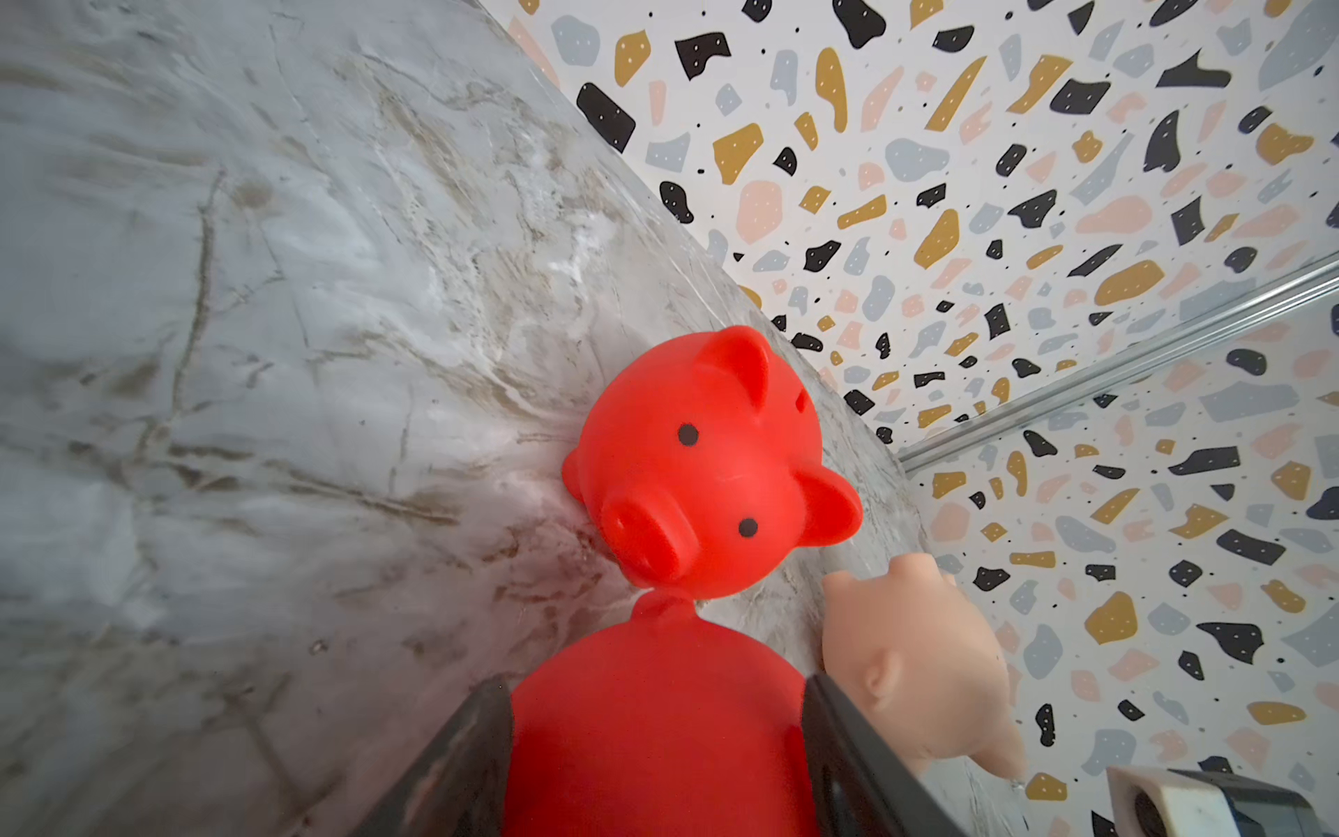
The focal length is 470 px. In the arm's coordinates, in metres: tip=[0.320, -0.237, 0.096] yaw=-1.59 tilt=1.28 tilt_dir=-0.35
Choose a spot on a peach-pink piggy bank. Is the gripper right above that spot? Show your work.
Peach-pink piggy bank: at (913, 658)
Going straight down, the gripper lands at: (661, 701)
Offset right in the picture ≈ 0.221 m
Offset up in the picture ≈ 0.051 m
Picture right, in the arm's axes = (cos(yaw), sin(yaw)) = (cos(-1.59), sin(-1.59)) = (-0.019, -1.000)
Picture up, in the arm's axes = (-sin(yaw), cos(yaw)) = (1.000, -0.019)
Move = offset right · picture right + offset up · picture up = 0.221 · (-0.019, -1.000) + 0.051 · (1.000, -0.019) = (0.047, -0.222) m
Target = tip + move = (0.320, -0.237) + (0.047, -0.222) = (0.367, -0.459) m
Length of the move = √(0.047² + (-0.222)²) = 0.227 m
Lined up (within 0.02 m)? 0.227 ≥ 0.02, so no
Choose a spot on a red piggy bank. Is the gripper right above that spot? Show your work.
Red piggy bank: at (694, 472)
Going straight down, the gripper lands at: (661, 701)
Offset right in the picture ≈ 0.028 m
Offset up in the picture ≈ 0.070 m
Picture right, in the arm's axes = (cos(yaw), sin(yaw)) = (cos(-1.59), sin(-1.59)) = (-0.019, -1.000)
Picture up, in the arm's axes = (-sin(yaw), cos(yaw)) = (1.000, -0.019)
Move = offset right · picture right + offset up · picture up = 0.028 · (-0.019, -1.000) + 0.070 · (1.000, -0.019) = (0.069, -0.029) m
Target = tip + move = (0.320, -0.237) + (0.069, -0.029) = (0.389, -0.266) m
Length of the move = √(0.069² + (-0.029)²) = 0.075 m
Lined up (within 0.02 m)? 0.075 ≥ 0.02, so no
